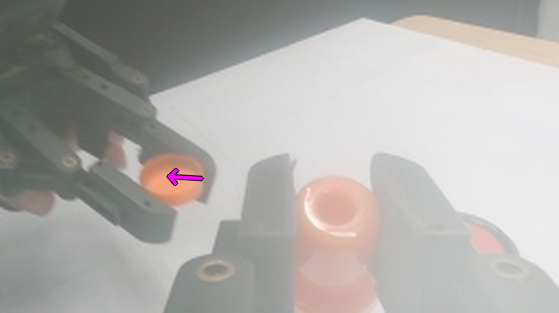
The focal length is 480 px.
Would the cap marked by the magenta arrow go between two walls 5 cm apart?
yes
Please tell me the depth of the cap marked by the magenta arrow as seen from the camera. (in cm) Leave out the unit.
20
